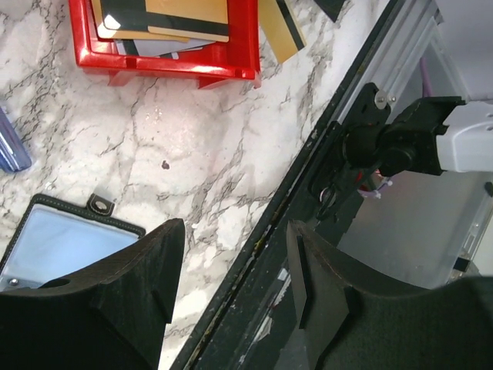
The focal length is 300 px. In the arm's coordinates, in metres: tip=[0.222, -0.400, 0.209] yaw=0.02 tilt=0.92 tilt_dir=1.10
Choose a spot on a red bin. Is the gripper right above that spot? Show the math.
Red bin: at (242, 54)
Where the gripper would land: (145, 191)
Error right in the picture ≈ 0.094 m
Error up in the picture ≈ 0.142 m
Picture right, in the arm's axes = (cos(yaw), sin(yaw)) = (cos(0.02), sin(0.02)) = (1.000, 0.020)
Picture up, in the arm's axes = (-sin(yaw), cos(yaw)) = (-0.020, 1.000)
Move = error right * picture right + error up * picture up = 0.094 * (1.000, 0.020) + 0.142 * (-0.020, 1.000) = (0.091, 0.144) m
Goal = tip + move = (0.222, -0.400) + (0.091, 0.144) = (0.313, -0.256) m
Length of the move = sqrt(0.091^2 + 0.144^2) = 0.170 m
Lined up (within 0.02 m)? 0.170 >= 0.02, so no
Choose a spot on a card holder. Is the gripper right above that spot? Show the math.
Card holder: at (60, 237)
Where the gripper would land: (145, 191)
Error right in the picture ≈ -0.077 m
Error up in the picture ≈ -0.035 m
Picture right, in the arm's axes = (cos(yaw), sin(yaw)) = (cos(0.02), sin(0.02)) = (1.000, 0.020)
Picture up, in the arm's axes = (-sin(yaw), cos(yaw)) = (-0.020, 1.000)
Move = error right * picture right + error up * picture up = -0.077 * (1.000, 0.020) + (-0.035) * (-0.020, 1.000) = (-0.076, -0.037) m
Goal = tip + move = (0.222, -0.400) + (-0.076, -0.037) = (0.146, -0.437) m
Length of the move = sqrt((-0.076)^2 + (-0.037)^2) = 0.085 m
Lined up (within 0.02 m)? 0.085 >= 0.02, so no
